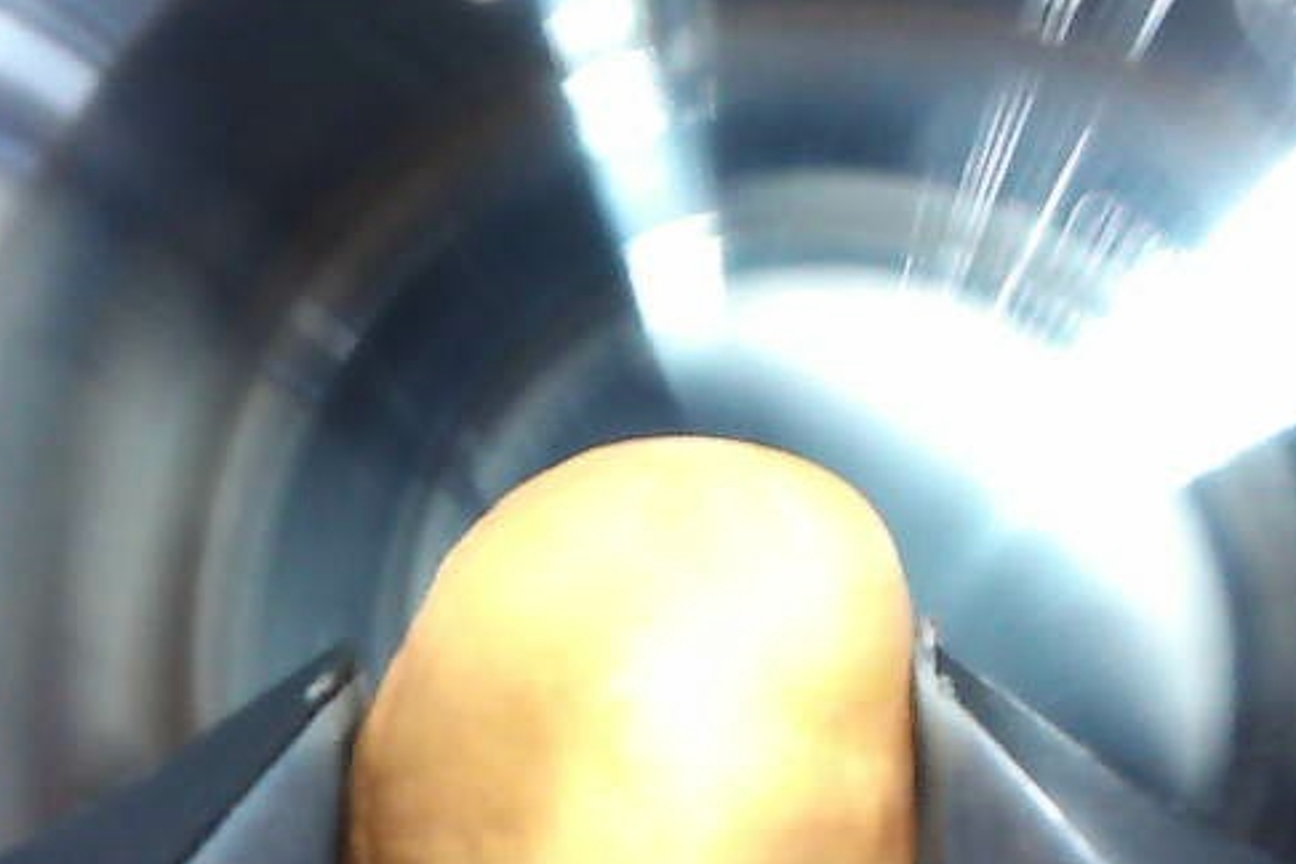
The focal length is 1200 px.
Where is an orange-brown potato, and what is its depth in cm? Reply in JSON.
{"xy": [630, 772], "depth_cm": 9.8}
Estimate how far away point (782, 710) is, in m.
0.10
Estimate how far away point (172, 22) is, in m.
0.15
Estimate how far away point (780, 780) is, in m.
0.10
